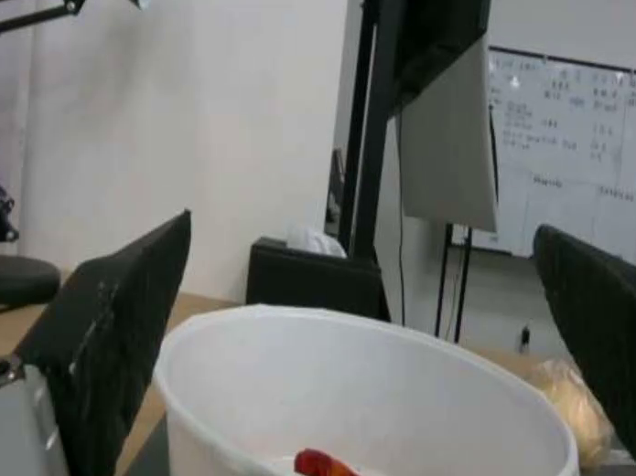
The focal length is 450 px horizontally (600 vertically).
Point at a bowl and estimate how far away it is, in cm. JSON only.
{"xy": [363, 422], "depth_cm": 34.8}
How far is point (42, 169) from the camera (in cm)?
76.8
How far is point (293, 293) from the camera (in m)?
0.663
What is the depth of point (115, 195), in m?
0.774
